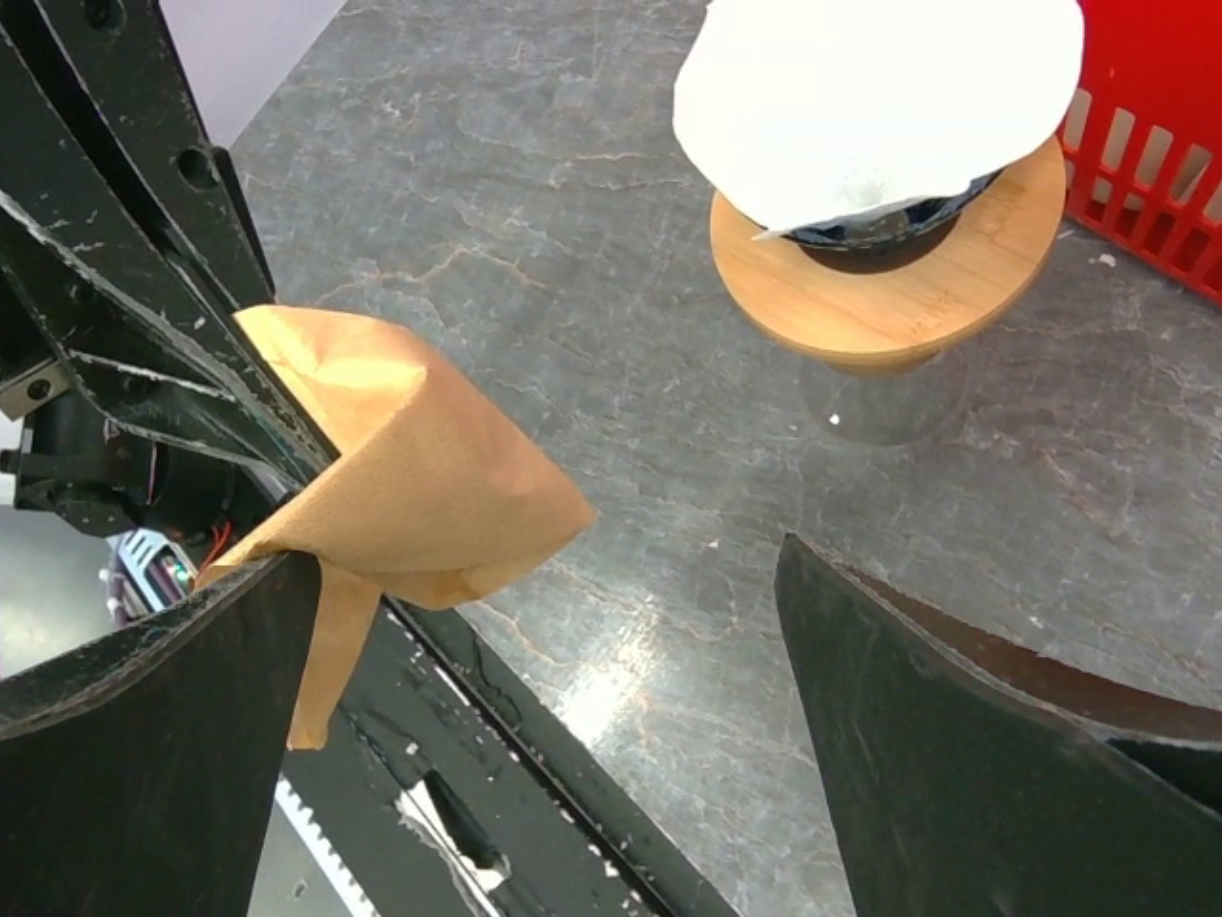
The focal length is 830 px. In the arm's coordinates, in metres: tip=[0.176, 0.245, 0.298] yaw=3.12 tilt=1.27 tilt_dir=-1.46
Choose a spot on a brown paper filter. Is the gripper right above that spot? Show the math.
Brown paper filter: at (443, 507)
Spot straight below the gripper: (787, 686)
Gap right in the picture ≈ -0.017 m
Gap up in the picture ≈ 0.010 m
Picture right, in the arm's axes = (cos(yaw), sin(yaw)) = (cos(3.12), sin(3.12)) = (-1.000, 0.022)
Picture up, in the arm's axes = (-sin(yaw), cos(yaw)) = (-0.022, -1.000)
Move = gap right × picture right + gap up × picture up = -0.017 × (-1.000, 0.022) + 0.010 × (-0.022, -1.000) = (0.017, -0.010) m
Goal = tip + move = (0.176, 0.245) + (0.017, -0.010) = (0.193, 0.235) m
Distance to move = √(0.017² + (-0.010)²) = 0.01972 m
Lined up (within 0.02 m)? 0.01972 < 0.02, so yes
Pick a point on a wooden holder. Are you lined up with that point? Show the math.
Wooden holder: at (871, 323)
Spot straight below the gripper: (787, 686)
Gap right in the picture ≈ 0.062 m
Gap up in the picture ≈ 0.106 m
Picture right, in the arm's axes = (cos(yaw), sin(yaw)) = (cos(3.12), sin(3.12)) = (-1.000, 0.022)
Picture up, in the arm's axes = (-sin(yaw), cos(yaw)) = (-0.022, -1.000)
Move = gap right × picture right + gap up × picture up = 0.062 × (-1.000, 0.022) + 0.106 × (-0.022, -1.000) = (-0.064, -0.105) m
Goal = tip + move = (0.176, 0.245) + (-0.064, -0.105) = (0.112, 0.140) m
Distance to move = √((-0.064)² + (-0.105)²) = 0.123 m
Lined up (within 0.02 m)? 0.123 ≥ 0.02, so no
